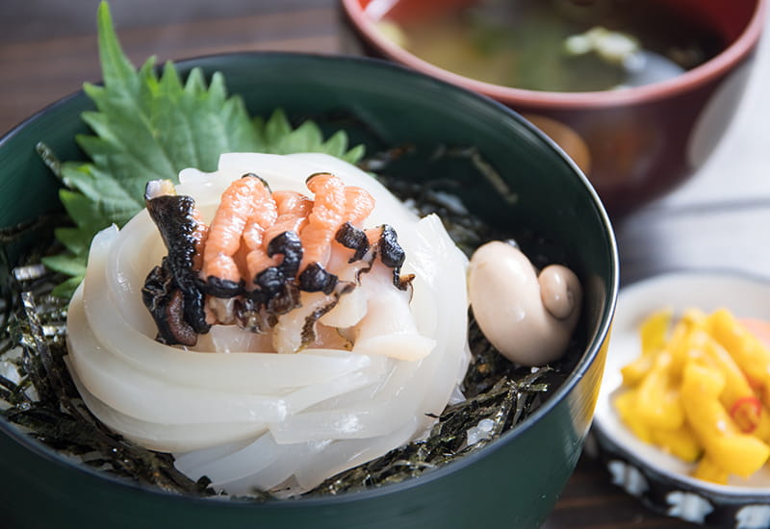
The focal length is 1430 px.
How far should the jaws open to grab the sliced raw squid @ [283, 355] in mm?

90 mm

